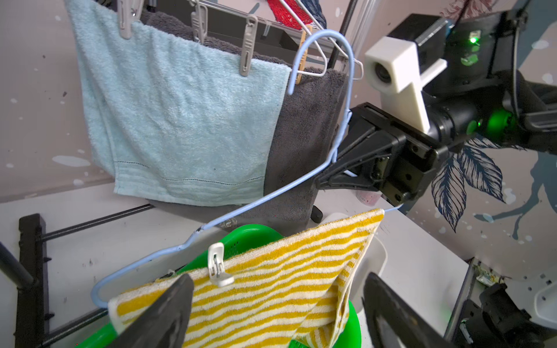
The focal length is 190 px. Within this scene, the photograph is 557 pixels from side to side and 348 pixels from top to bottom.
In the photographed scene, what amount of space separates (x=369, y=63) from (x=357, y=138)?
66mm

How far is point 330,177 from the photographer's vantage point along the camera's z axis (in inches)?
7.62

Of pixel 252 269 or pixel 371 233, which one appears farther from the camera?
pixel 371 233

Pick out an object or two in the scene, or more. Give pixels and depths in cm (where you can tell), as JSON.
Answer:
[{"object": "dark grey towel", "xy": [301, 136], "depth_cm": 36.0}, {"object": "light-blue wire hanger", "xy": [271, 195]}]

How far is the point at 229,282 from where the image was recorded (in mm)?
185

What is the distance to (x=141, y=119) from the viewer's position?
1.029 ft

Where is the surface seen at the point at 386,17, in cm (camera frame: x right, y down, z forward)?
(40.2, -52.6, 72.0)

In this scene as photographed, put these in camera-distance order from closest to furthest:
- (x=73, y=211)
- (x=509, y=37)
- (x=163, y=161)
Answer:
(x=509, y=37), (x=163, y=161), (x=73, y=211)

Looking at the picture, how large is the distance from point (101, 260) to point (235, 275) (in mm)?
357

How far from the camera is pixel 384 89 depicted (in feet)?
0.519

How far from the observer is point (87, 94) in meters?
0.308

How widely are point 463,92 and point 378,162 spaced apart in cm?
11.6

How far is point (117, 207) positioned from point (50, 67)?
294mm

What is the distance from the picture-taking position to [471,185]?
613 mm

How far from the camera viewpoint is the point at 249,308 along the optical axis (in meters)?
0.216

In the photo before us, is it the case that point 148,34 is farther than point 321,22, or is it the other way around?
point 321,22

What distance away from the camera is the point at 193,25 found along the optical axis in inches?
10.91

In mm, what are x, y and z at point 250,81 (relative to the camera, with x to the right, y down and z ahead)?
(-40, -123, 290)
